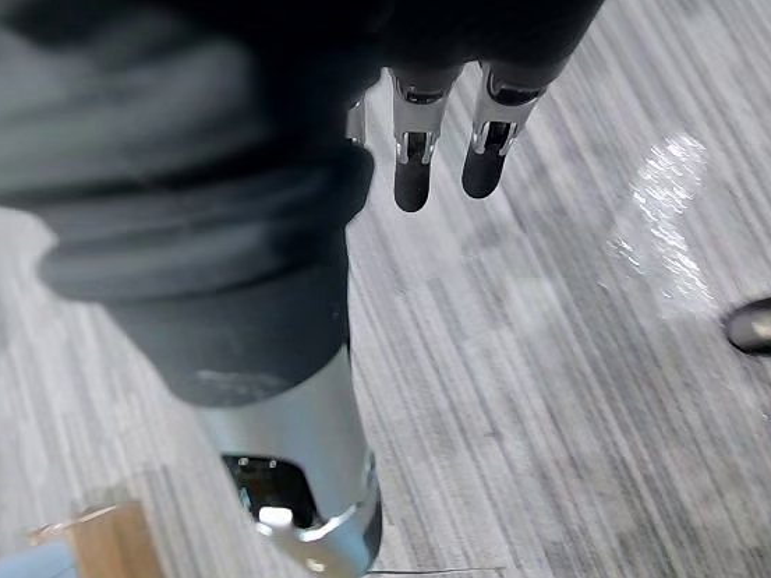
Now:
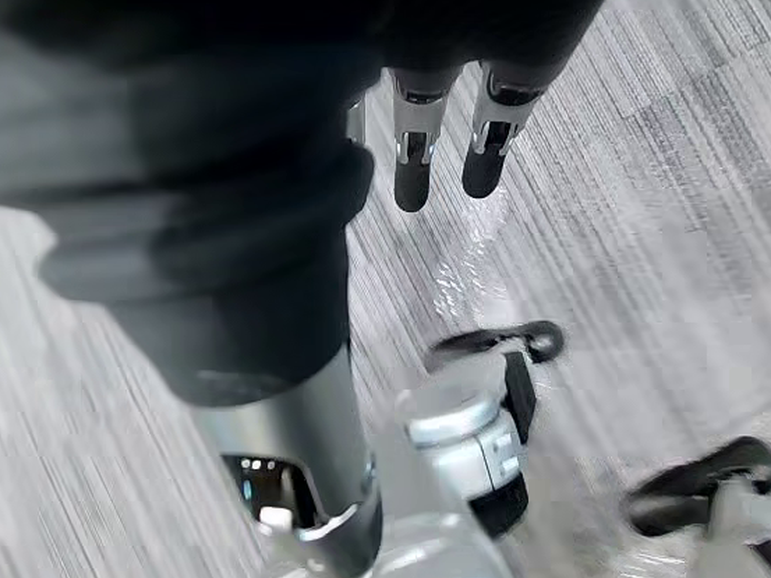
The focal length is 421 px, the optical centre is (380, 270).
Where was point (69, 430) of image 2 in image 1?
hidden
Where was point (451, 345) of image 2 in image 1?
hidden
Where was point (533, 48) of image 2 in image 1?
on the gripper
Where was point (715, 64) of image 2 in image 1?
out of view
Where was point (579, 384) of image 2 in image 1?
out of view
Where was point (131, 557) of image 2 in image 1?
hidden
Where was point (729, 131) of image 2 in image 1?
out of view
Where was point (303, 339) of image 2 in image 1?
on the gripper
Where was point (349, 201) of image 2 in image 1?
on the gripper
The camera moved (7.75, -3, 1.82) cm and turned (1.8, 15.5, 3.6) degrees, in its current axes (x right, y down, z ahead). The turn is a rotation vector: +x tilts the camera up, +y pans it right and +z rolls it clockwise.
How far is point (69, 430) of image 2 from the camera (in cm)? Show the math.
In image 1: hidden, so can't triangulate
Depth by eye ≈ 74.9 cm
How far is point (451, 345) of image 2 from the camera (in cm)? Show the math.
In image 1: hidden, so can't triangulate
Depth by eye ≈ 54.4 cm
